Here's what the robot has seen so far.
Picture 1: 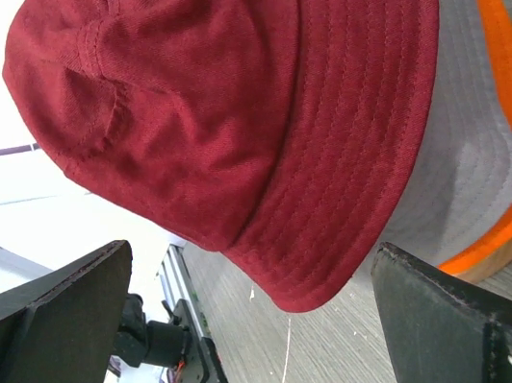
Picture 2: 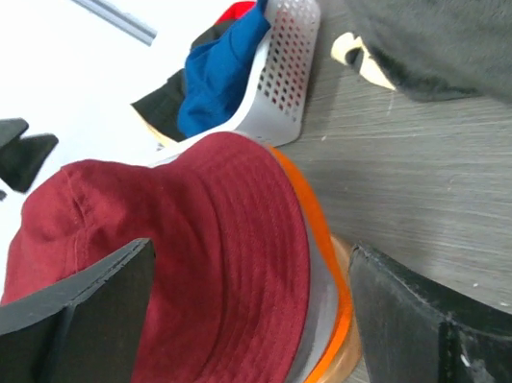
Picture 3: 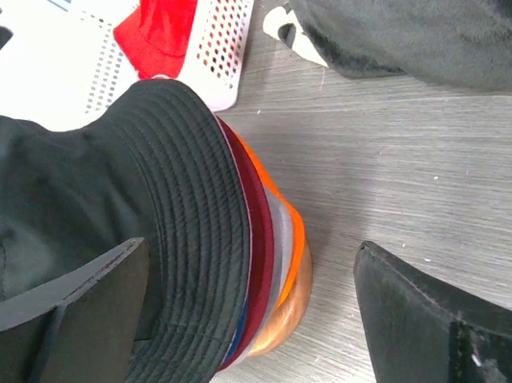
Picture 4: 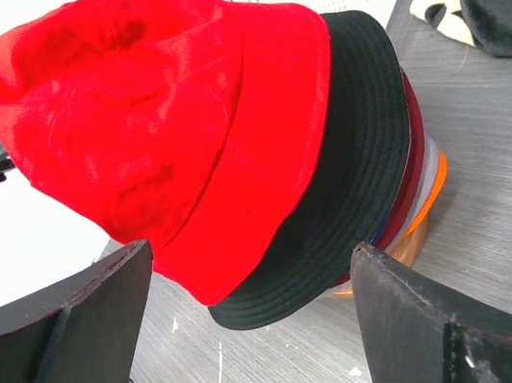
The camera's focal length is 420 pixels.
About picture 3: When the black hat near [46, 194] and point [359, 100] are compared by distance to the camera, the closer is the black hat near [46, 194].
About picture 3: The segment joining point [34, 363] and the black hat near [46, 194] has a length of 157 millimeters.
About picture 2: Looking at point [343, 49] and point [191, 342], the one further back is point [343, 49].
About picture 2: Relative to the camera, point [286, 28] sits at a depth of 453 millimeters.
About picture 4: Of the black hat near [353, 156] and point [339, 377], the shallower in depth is the black hat near [353, 156].
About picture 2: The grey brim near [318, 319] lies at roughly 249 millimeters from the camera.
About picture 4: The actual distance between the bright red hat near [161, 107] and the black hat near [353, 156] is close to 127 millimeters.
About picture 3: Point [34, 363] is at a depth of 74 millimeters.
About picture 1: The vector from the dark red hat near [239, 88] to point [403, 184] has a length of 77 millimeters.
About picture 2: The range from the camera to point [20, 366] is 66 millimeters.
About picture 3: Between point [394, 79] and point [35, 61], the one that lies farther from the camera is point [35, 61].
